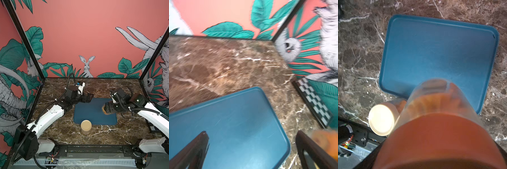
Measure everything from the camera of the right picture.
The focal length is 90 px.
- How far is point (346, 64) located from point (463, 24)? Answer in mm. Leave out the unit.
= 491
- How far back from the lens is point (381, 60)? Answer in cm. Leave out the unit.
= 40.6
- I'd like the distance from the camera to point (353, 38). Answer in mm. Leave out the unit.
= 449
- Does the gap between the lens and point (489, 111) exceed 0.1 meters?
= Yes.
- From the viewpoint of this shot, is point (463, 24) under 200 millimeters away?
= No.
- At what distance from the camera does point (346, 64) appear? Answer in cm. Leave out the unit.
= 46.4
